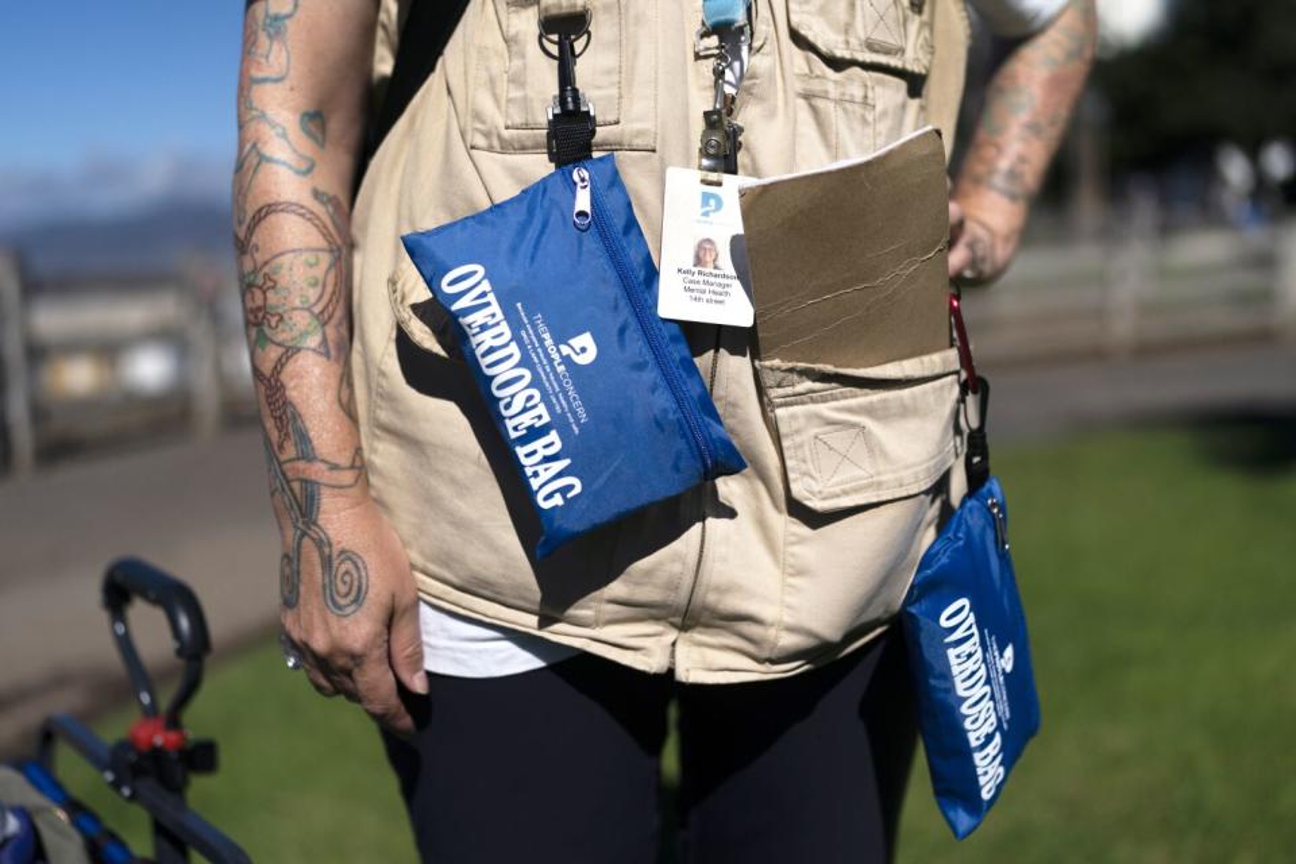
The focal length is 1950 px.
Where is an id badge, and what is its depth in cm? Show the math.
Pixel: (704, 251)
Edge pixels: (695, 170), (712, 323)
Apparent span = √((712 − 695)² + (323 − 170)²) = 154 px
Physical span ≈ 8.4 cm
Depth = focal length × physical span / apparent span = 1950 × 8.4 / 154 = 106.4 cm
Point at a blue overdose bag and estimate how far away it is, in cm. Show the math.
Pixel: (575, 350)
Edge pixels: (508, 201), (645, 504)
Apparent span = √((645 − 508)² + (504 − 201)²) = 333 px
Physical span ≈ 18.1 cm
Depth = focal length × physical span / apparent span = 1950 × 18.1 / 333 = 106.0 cm
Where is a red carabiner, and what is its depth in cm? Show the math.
Pixel: (963, 343)
Edge pixels: (951, 292), (975, 392)
Apparent span = √((975 − 951)² + (392 − 292)²) = 103 px
Physical span ≈ 6.3 cm
Depth = focal length × physical span / apparent span = 1950 × 6.3 / 103 = 119.3 cm
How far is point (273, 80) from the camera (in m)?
1.107
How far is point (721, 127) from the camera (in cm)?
106.7
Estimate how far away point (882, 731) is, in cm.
121.0
